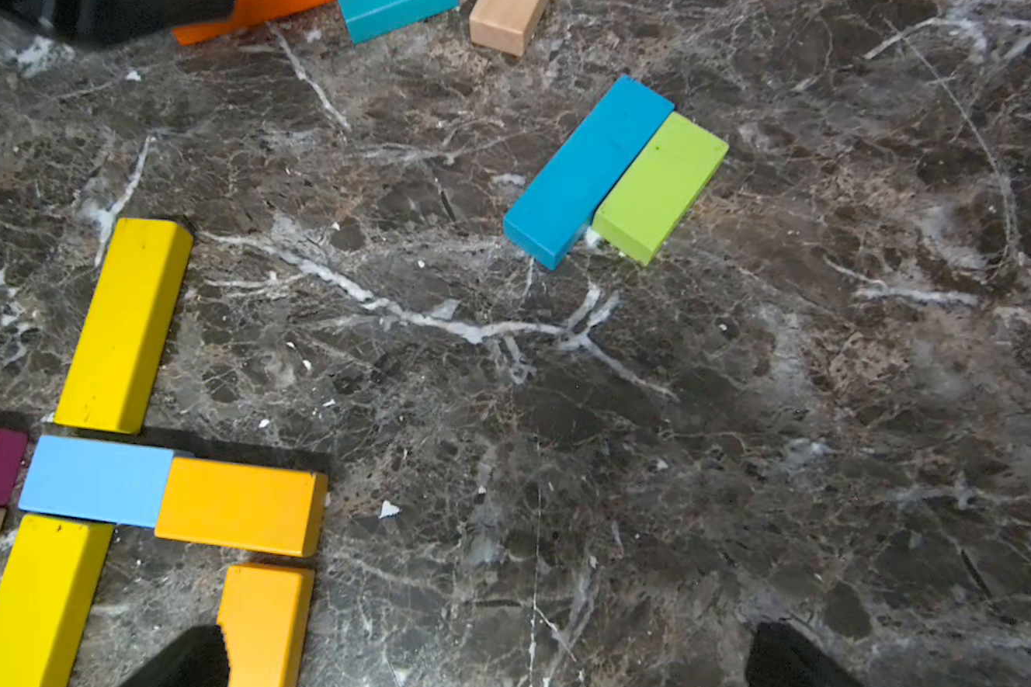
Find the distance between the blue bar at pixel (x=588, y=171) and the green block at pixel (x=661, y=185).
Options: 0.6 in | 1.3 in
1.3 in
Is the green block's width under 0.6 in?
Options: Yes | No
No
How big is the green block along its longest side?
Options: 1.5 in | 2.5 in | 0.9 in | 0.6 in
2.5 in
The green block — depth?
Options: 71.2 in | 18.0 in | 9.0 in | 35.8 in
9.0 in
